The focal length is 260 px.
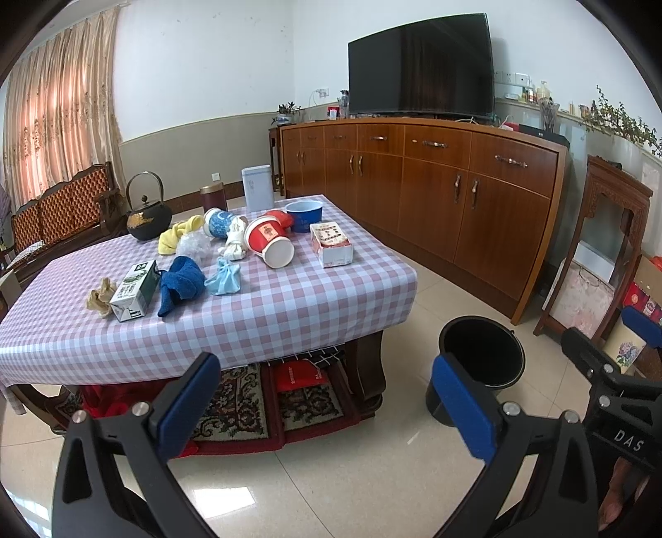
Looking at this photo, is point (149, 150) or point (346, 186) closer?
point (346, 186)

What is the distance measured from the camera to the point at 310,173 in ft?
6.326

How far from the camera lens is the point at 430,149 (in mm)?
971

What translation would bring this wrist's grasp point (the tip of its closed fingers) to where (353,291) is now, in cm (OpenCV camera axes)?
(4.2, -2.3, 22.5)

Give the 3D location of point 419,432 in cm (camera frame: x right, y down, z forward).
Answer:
(25.8, 40.2, 56.1)

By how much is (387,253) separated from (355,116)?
5.644 feet

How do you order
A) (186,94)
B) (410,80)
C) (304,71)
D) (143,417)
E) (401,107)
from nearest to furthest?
1. (143,417)
2. (410,80)
3. (401,107)
4. (186,94)
5. (304,71)

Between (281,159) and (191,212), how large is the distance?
109.5 cm

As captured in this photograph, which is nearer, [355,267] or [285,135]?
[355,267]

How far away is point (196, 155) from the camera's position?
220.0 centimetres

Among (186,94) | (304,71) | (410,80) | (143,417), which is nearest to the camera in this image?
(143,417)

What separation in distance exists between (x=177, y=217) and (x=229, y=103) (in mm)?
1366

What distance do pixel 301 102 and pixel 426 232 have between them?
2.231 metres

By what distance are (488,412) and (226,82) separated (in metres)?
3.076

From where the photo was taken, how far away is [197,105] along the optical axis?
1910mm

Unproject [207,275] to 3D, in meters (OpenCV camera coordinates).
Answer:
(-0.198, -0.013, 0.398)

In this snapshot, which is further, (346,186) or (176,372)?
(346,186)

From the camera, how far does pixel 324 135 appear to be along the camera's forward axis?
5.216ft

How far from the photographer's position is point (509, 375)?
48.2 centimetres

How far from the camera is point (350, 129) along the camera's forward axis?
1356 millimetres

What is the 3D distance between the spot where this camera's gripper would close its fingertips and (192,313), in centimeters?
25.7

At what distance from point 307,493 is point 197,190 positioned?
281.2 cm

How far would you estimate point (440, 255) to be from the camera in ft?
3.774

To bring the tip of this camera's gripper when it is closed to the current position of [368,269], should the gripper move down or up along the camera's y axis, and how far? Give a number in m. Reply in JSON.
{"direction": "up", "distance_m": 0.057}

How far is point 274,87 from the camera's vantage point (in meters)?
2.214

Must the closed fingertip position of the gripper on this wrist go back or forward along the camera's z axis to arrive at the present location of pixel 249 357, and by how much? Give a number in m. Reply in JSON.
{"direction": "forward", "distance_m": 0.221}

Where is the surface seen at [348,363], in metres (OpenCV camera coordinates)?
(0.055, 0.179, 0.541)
